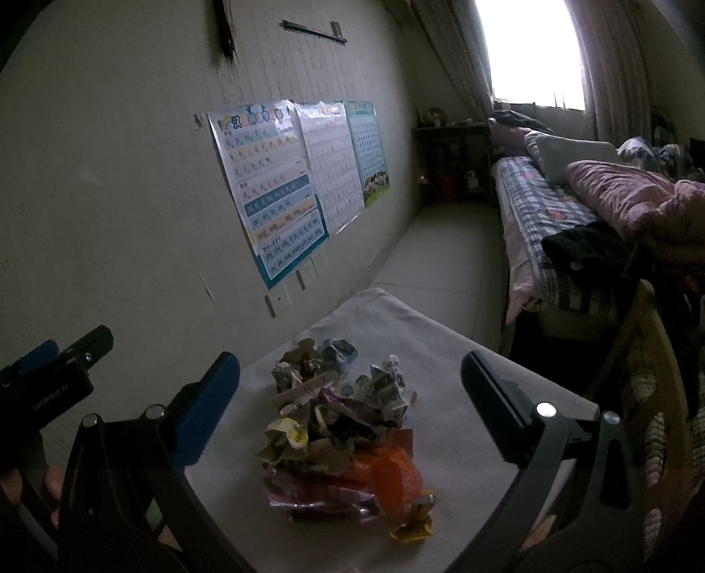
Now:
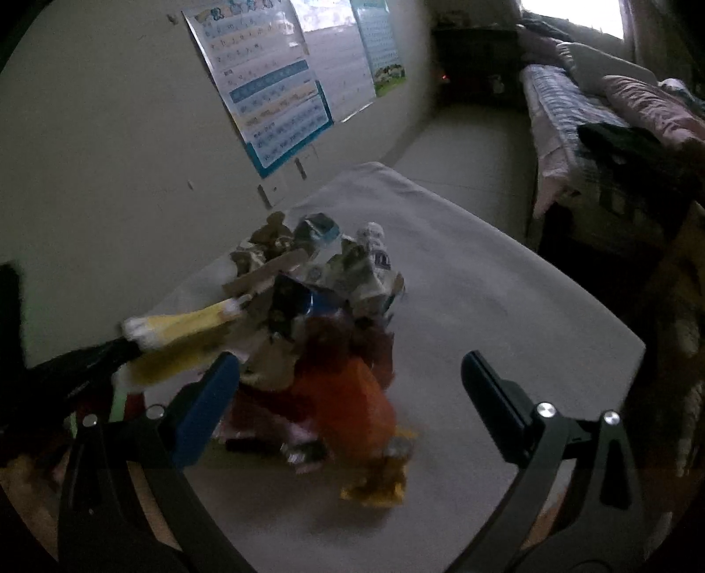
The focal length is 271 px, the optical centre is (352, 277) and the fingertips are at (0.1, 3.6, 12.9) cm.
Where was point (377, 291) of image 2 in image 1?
[403, 404]
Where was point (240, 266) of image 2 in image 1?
[282, 382]
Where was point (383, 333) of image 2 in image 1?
[402, 429]
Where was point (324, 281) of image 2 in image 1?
[355, 396]
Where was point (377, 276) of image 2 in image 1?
[401, 394]
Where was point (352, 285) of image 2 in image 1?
[384, 401]
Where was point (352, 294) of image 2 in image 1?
[385, 407]
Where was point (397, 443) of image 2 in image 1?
[423, 499]
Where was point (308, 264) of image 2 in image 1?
[340, 383]
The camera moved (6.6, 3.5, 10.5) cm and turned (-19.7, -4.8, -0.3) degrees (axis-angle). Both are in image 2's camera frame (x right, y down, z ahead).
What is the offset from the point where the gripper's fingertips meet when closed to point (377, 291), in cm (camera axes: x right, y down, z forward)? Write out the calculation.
Same point in image 1: (403, 404)
Lens distortion: too large to triangulate
Estimated depth ≈ 21.1 cm
Right of the camera = (x − centre x) × depth / focal length = (377 − 352) × 21.1 / 271 = 1.9 cm
Down from the camera = (y − centre y) × depth / focal length = (291 − 277) × 21.1 / 271 = 1.1 cm
Offset = (right, down, depth) − fingertips = (1.9, 1.1, 21.1) − (0.1, 3.6, 12.9) = (1.8, -2.5, 8.2) cm
If I closed now, would that point be between the fingertips? no
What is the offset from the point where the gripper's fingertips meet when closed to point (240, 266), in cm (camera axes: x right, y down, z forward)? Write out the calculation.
Same point in image 1: (282, 382)
Lens distortion: small
Without the rotation = (282, 382) rotated by (19.7, 4.8, 0.3) degrees = (309, 283)
Disparity in x = 309 − 240 = 69 px
Pixels from centre = 309 − 352 = -43 px
Depth = (focal length × move right − pixels from centre × move ahead) / disparity = (271 × 6.6 − (-43) × 10.5) / 69 = (1788.6 − (-451.5)) / 69 = 2240.1 / 69 = 32.5 cm
Right of the camera ≈ -14.2 cm
Down from the camera ≈ -1.5 cm
Offset = (right, down, depth) − fingertips = (-14.2, -1.5, 32.5) − (0.1, 3.6, 12.9) = (-14.3, -5.1, 19.6) cm
If I closed now, would that point be between the fingertips? no
